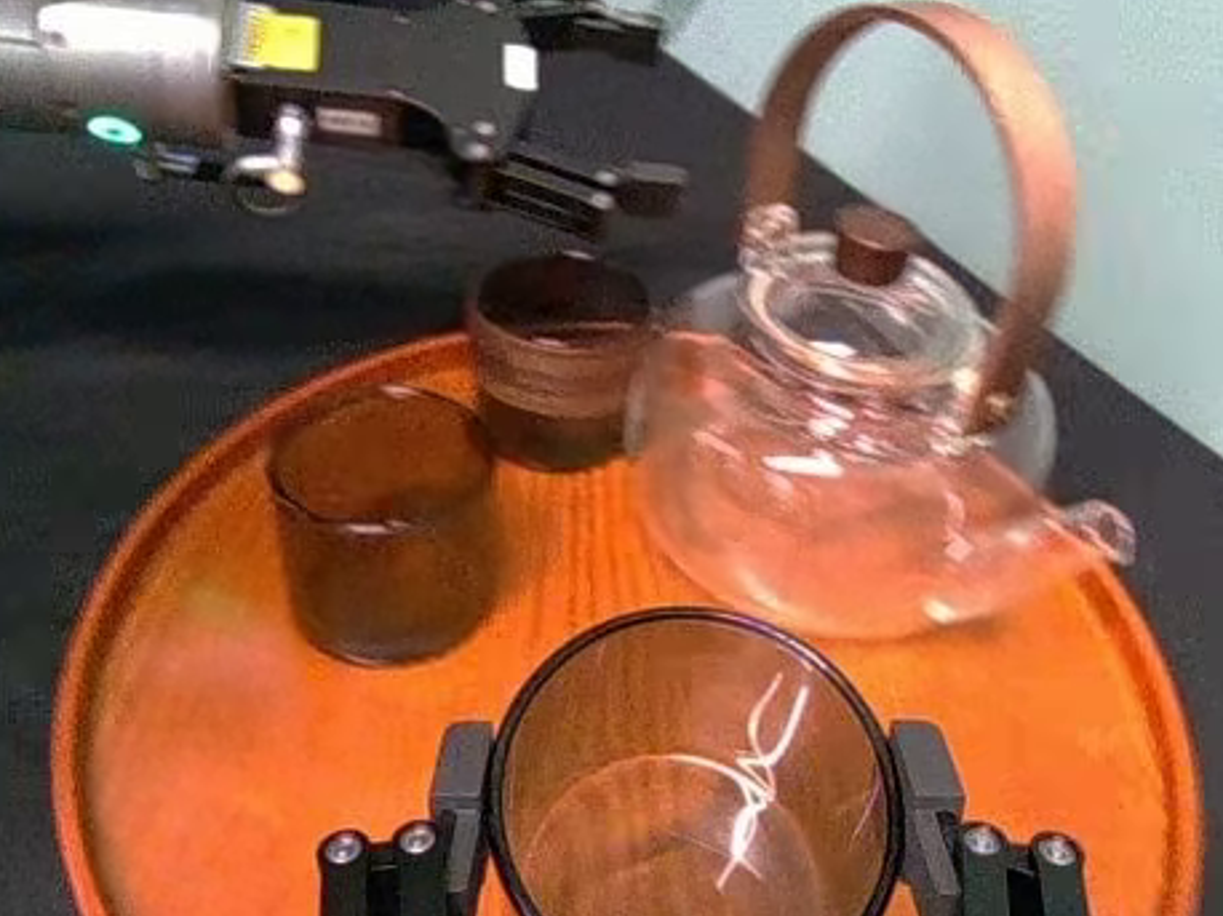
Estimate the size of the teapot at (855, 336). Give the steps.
Physical span ≈ 18.6 cm
Endpoints: (806, 36), (904, 632)
Span in pixels = √((904 − 806)² + (632 − 36)²) = 604 px
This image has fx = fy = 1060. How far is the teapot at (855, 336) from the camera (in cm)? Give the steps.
Depth = focal length × physical span ÷ span in pixels = 1060 × 18.6 ÷ 604 = 32.6 cm
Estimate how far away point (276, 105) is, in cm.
33.9
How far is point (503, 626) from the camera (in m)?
0.337
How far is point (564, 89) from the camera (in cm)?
73.7
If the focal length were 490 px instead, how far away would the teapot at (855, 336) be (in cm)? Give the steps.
Depth = focal length × physical span ÷ span in pixels = 490 × 18.6 ÷ 604 = 15.1 cm
